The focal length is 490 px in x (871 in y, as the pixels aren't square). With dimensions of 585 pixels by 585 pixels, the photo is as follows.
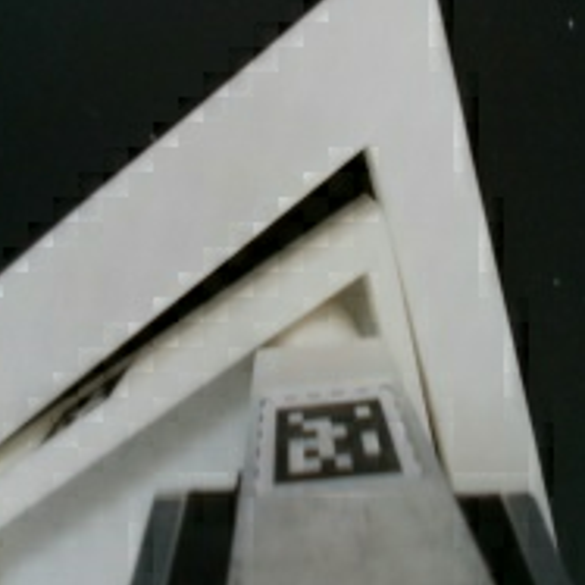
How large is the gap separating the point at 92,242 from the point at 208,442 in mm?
47

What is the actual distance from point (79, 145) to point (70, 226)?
3.1 centimetres

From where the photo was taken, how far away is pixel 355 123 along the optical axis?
108 millimetres

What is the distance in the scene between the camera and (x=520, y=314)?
0.142 meters

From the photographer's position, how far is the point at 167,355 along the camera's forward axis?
0.120m

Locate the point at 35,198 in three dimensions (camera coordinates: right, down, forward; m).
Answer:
(-0.073, -0.015, 0.143)

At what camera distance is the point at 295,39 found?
4.21 inches

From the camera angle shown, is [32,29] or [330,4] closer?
[330,4]

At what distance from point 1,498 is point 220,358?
0.058 metres

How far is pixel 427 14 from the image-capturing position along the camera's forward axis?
105 millimetres

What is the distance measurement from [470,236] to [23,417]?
10.8cm

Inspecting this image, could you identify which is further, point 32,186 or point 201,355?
point 32,186

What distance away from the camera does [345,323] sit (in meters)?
0.127

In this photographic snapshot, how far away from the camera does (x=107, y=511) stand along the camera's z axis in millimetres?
151

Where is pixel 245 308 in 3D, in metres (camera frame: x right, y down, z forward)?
(-0.011, 0.002, 0.116)

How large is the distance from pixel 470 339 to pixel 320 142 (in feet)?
0.142

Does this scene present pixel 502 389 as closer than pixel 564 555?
Yes

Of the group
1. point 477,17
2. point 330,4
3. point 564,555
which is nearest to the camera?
point 330,4

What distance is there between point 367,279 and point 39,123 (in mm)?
95

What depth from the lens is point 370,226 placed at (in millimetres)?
112

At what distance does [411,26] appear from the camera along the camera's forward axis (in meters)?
0.105

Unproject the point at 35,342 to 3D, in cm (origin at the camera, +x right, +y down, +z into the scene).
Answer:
(-6.0, 0.7, 11.8)

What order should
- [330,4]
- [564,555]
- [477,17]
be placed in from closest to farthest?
[330,4], [477,17], [564,555]
